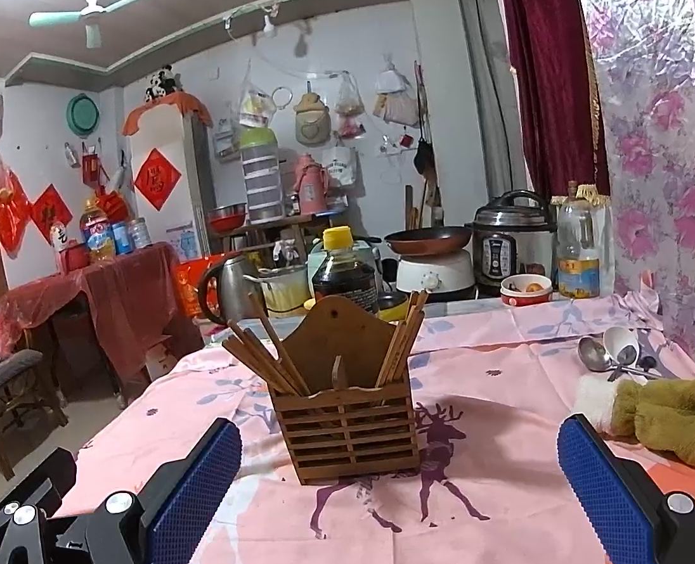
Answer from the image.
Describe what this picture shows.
A robot gripper faces a wooden holder full of chopsticks on a pink cloth-covered table, with kitchen appliances, bottles and red wall decorations in the room behind it.
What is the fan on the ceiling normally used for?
It is used to move air around and keep people in the room cool.
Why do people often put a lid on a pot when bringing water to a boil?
A lid keeps heat in, so the water boils faster.
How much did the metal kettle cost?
I can't tell from the photo.
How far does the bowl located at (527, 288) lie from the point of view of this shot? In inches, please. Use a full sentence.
The image puts the bowl located at (527, 288) at a depth of 32.7 inches.
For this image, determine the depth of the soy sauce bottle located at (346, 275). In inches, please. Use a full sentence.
The soy sauce bottle located at (346, 275) lies at roughly 17.1 inches from the camera.
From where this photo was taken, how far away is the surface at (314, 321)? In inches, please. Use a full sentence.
The surface at (314, 321) has a depth from the camera of 16.8 inches.
